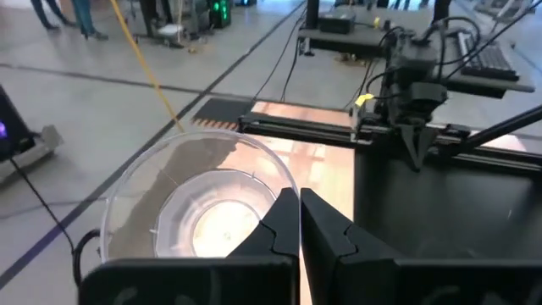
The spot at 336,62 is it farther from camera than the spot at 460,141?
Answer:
Yep
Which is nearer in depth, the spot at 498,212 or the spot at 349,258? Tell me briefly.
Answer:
The spot at 349,258, by the look of it.
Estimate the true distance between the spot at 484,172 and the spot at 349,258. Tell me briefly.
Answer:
Best guess: 74cm.
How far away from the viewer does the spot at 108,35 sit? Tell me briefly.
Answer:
Depth: 408cm.
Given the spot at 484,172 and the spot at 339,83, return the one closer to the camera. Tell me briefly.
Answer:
The spot at 484,172.
